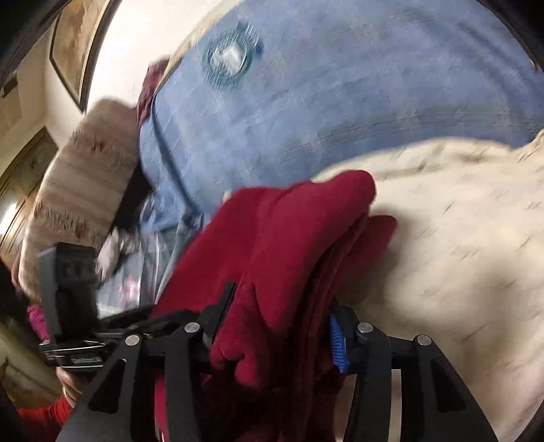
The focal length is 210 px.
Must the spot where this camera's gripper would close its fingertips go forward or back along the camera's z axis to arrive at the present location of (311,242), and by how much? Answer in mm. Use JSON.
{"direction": "back", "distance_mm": 28}

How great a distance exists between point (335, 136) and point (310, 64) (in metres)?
0.126

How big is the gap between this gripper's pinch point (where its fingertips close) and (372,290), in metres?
0.086

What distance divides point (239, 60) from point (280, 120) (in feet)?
0.511

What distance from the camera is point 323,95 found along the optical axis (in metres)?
0.259

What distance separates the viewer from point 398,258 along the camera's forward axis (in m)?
0.162

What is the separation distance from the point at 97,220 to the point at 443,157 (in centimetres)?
82.9

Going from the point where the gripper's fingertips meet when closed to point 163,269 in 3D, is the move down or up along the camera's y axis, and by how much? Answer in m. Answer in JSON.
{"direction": "down", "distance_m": 0.061}

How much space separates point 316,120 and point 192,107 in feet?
1.005

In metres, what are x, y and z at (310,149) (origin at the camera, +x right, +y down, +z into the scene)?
(0.055, -0.134, 0.314)

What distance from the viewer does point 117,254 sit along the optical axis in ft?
1.588

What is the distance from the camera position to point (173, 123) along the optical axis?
1.507ft

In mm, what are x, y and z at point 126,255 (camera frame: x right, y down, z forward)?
(-439, 68, 503)

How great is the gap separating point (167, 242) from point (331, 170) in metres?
0.472

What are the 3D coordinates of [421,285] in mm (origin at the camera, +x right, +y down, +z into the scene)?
(114, 41, 131)

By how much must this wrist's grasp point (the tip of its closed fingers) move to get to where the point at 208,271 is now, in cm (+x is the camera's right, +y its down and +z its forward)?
(-5.0, -0.9, 1.6)

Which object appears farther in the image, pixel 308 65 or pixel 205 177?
pixel 205 177

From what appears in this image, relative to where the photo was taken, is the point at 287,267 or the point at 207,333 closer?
the point at 207,333

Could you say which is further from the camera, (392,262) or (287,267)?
(392,262)

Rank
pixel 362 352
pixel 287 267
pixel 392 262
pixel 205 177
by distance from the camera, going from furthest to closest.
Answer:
1. pixel 205 177
2. pixel 392 262
3. pixel 287 267
4. pixel 362 352

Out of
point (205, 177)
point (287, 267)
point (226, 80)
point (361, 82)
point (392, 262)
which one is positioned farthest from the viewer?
point (205, 177)

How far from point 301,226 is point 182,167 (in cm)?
52.3

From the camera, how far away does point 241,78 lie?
30.8 cm

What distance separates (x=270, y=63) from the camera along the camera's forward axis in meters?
0.269

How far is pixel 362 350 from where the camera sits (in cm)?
6.8

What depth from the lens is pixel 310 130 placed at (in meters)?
0.299

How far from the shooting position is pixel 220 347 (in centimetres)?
6.9
